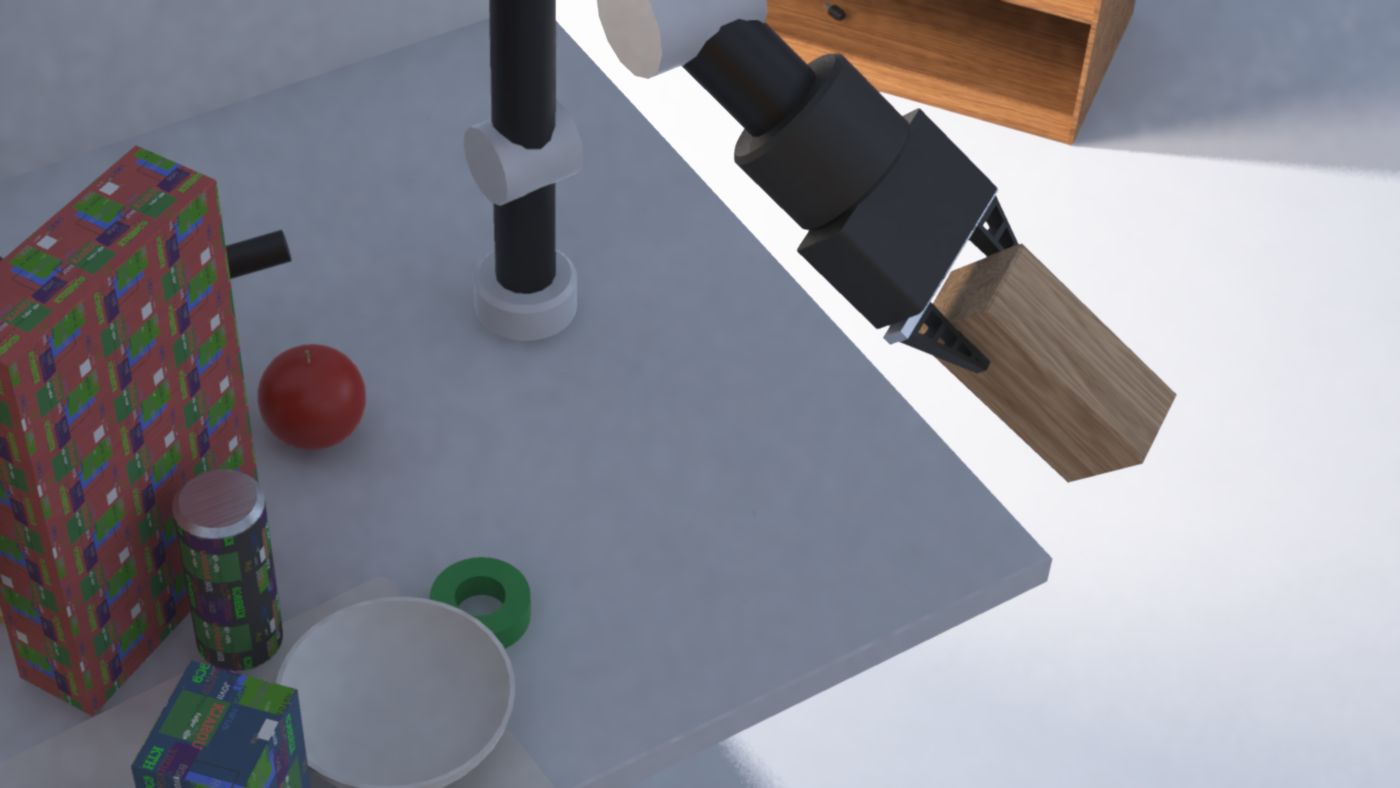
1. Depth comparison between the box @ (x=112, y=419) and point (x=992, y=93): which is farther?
point (x=992, y=93)
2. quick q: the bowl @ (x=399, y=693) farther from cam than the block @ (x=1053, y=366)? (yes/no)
yes
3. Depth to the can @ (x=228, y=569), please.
4 ft
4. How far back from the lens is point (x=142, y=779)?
4 ft
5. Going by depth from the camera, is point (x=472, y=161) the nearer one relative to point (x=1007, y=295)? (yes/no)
no
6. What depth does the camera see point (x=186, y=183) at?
4 ft
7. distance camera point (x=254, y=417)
5 ft
